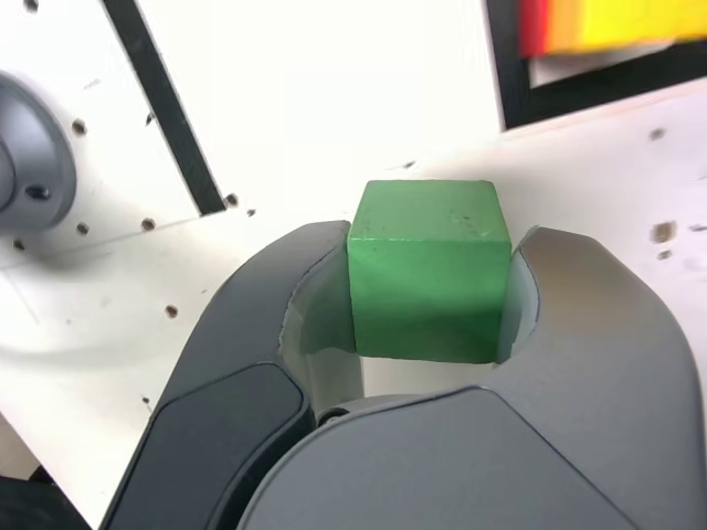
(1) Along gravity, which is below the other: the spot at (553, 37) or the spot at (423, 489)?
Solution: the spot at (553, 37)
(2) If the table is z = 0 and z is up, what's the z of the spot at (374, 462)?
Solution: 208 mm
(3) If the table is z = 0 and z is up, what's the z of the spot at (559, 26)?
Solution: 51 mm
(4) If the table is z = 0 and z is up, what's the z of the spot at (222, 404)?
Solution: 198 mm
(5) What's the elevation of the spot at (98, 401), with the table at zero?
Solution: 0 mm
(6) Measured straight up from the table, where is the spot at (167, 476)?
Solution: 210 mm
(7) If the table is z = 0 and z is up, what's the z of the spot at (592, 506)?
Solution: 212 mm
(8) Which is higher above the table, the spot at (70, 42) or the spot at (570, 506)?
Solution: the spot at (570, 506)
